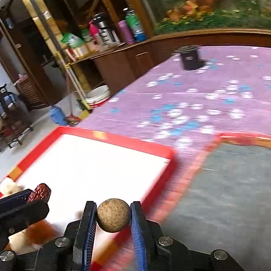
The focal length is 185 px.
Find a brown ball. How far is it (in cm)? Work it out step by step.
Position in the image: (113, 215)
Edge pixels: (113, 198), (113, 233)
Size in pixels = 233 - 198 = 35 px
Real size ≈ 2.2 cm
Distance from the camera = focal length · real size / size in pixels = 185 · 2.2 / 35 = 11.6 cm
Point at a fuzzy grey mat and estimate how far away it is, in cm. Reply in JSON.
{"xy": [242, 223], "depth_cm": 13.2}
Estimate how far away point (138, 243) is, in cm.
8.5
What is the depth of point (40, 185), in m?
0.155
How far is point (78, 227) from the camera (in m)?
0.095
